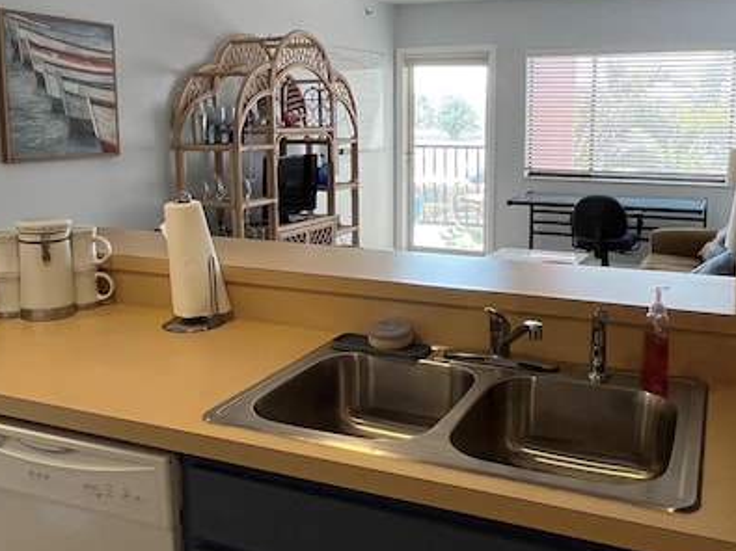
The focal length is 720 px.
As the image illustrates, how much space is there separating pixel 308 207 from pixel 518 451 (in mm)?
3618

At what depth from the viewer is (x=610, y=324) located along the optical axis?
1.46 m

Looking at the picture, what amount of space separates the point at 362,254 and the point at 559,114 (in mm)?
4568

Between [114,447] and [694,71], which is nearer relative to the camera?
[114,447]

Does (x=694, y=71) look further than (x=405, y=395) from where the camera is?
Yes

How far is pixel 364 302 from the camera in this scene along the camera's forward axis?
172 centimetres

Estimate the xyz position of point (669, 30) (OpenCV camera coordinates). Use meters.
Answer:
(2.45, -1.99, 5.51)

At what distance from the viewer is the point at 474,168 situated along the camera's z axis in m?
6.61

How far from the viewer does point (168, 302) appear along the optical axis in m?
2.01

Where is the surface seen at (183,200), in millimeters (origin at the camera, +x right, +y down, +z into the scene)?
(-449, -188, 1788)

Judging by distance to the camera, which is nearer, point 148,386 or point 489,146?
point 148,386

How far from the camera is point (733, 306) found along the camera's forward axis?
4.67 feet

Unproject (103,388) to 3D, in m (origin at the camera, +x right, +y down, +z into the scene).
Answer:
(-0.51, 0.21, 1.46)

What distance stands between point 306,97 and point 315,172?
22.5 inches

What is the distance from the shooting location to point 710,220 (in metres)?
5.59

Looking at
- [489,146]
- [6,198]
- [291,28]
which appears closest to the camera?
[6,198]

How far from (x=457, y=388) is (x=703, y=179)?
4880 millimetres

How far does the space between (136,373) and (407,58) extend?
5614 millimetres

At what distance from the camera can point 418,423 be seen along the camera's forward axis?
1581 millimetres

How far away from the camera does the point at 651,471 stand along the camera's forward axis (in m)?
1.32

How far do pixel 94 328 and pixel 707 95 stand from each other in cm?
523

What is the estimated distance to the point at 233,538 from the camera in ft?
4.18

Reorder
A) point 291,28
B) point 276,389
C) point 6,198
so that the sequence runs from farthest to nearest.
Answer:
1. point 291,28
2. point 6,198
3. point 276,389
